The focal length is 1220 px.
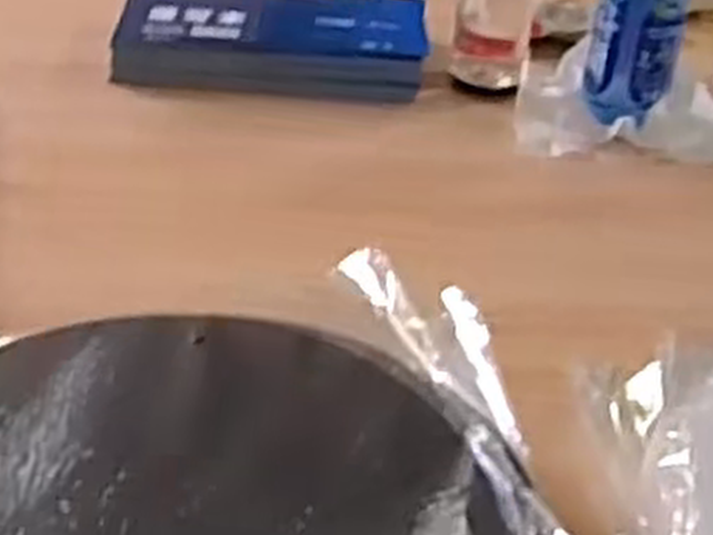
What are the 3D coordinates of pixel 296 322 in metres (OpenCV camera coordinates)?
(-0.032, 0.028, 0.640)

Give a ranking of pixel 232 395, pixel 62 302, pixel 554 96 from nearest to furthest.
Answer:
pixel 232 395 < pixel 62 302 < pixel 554 96

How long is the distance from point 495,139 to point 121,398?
468mm

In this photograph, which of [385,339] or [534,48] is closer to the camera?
[385,339]

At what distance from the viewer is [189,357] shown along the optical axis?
620 mm

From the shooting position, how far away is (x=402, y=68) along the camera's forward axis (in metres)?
1.004

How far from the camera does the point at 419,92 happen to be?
3.386 ft

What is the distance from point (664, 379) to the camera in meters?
0.673

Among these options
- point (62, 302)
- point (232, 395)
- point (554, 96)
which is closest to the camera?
point (232, 395)

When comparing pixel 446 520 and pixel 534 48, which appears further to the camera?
pixel 534 48

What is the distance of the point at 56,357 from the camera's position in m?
0.617

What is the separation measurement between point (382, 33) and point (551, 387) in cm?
42.1

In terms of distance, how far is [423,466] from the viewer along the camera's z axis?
1.866ft

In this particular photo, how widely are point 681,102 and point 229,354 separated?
52.7cm

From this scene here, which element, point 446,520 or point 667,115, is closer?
point 446,520

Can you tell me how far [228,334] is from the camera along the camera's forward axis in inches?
24.89

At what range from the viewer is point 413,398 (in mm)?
605

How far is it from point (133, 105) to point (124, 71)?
38 millimetres

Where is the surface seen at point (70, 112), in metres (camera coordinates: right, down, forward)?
(-0.226, -0.123, 0.953)

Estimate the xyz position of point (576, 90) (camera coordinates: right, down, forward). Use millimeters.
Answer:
(181, -147, 1001)

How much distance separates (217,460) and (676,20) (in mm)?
556

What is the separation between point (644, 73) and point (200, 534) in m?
0.587

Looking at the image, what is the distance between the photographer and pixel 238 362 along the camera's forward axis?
2.032 ft
